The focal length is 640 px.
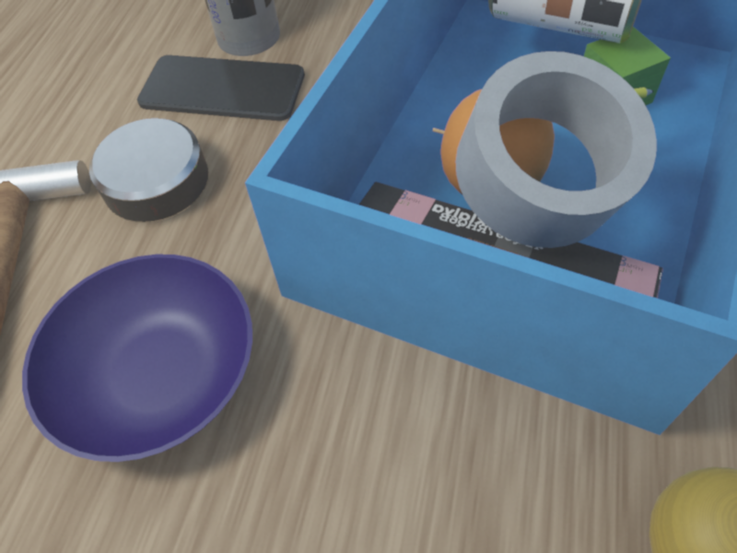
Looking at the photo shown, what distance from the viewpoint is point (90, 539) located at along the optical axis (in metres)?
0.373

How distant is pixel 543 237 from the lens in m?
0.371

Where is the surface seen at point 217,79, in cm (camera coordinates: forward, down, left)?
(57.7, -17.6, 13.5)

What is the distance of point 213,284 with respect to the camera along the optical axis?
1.422ft

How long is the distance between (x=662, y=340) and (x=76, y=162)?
0.435 metres

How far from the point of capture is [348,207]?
343mm

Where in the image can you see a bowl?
[137, 358]

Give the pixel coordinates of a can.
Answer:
(149,170)

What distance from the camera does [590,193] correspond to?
1.133 feet

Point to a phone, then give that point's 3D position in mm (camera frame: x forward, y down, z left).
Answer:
[222,88], at (571, -167, 129)

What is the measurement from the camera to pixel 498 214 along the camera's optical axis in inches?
14.50

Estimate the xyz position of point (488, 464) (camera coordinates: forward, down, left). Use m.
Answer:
(0.384, 0.112, -0.072)

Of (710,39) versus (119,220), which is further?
(710,39)

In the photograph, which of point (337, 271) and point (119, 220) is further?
point (119, 220)

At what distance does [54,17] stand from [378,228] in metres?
0.514

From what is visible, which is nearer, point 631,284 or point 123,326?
point 631,284

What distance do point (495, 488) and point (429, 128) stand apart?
294 mm

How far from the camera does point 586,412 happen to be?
15.67 inches

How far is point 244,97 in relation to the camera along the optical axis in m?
0.562

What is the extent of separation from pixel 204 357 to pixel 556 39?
42.2cm
